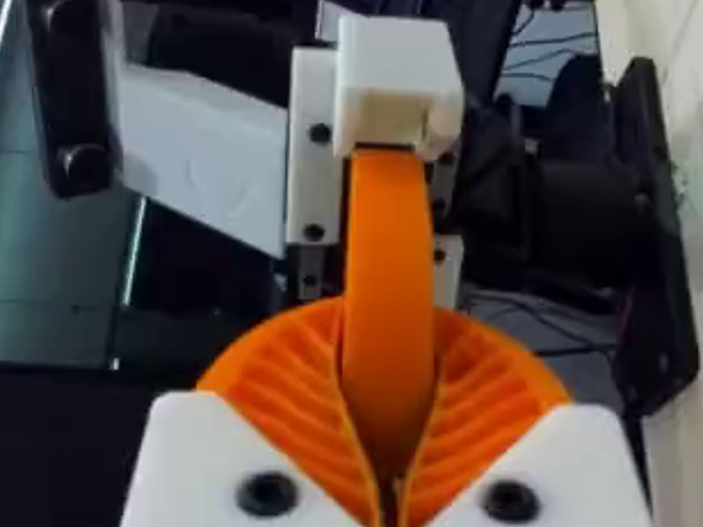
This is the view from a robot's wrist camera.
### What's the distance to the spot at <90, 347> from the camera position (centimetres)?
274.1 cm.

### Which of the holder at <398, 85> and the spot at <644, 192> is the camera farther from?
The spot at <644, 192>.

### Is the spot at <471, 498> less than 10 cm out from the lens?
No.

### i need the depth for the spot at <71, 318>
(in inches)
108.7 in.

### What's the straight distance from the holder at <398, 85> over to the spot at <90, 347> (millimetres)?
2679 mm.

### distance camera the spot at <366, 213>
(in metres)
0.180 m.

